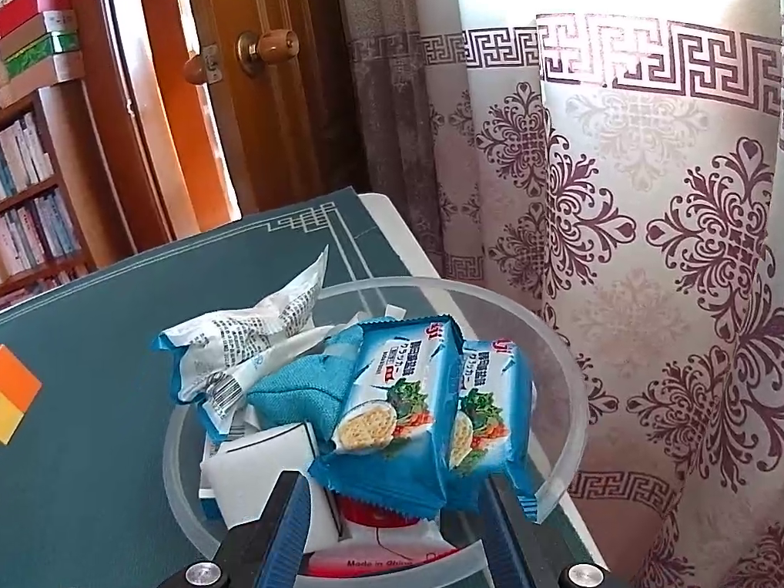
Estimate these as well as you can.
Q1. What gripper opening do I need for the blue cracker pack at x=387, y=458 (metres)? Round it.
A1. 0.05 metres

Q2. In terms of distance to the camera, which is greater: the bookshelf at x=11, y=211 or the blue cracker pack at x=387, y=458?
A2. The bookshelf

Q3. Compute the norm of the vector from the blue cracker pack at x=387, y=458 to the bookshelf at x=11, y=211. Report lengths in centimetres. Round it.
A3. 157 centimetres

